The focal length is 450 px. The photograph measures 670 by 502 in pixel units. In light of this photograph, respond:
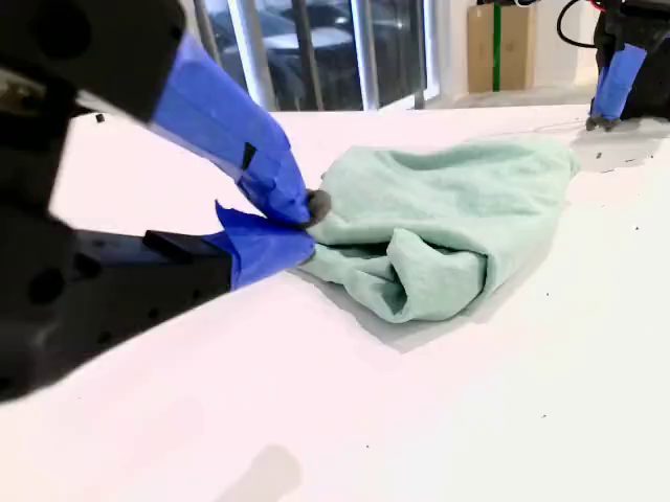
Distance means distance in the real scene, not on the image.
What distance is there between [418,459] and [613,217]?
211 millimetres

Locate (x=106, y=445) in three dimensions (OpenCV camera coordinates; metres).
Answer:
(-0.081, 0.072, 0.149)

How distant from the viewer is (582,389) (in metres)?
0.149

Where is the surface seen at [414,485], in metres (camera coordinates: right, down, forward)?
(0.015, 0.072, 0.123)

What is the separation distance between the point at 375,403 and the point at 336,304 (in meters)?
0.067

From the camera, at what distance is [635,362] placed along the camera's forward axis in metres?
0.157

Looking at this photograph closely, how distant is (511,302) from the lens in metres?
0.199

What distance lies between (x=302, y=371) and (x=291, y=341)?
0.068 ft

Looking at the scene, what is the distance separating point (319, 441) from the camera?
14.0 cm

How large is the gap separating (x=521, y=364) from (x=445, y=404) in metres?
0.034

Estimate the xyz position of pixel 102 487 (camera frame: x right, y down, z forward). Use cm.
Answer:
(-7.4, 7.8, 13.4)

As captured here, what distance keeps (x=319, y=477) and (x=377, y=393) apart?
0.036m

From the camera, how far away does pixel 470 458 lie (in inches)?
5.09

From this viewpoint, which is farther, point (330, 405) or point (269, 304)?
point (269, 304)

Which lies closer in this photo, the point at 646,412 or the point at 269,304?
the point at 646,412

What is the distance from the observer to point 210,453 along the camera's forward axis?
141 mm

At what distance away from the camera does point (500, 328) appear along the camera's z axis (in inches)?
7.18

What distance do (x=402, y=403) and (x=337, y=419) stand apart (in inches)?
0.87

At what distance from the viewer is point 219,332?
7.89 inches

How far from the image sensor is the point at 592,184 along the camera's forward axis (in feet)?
1.076
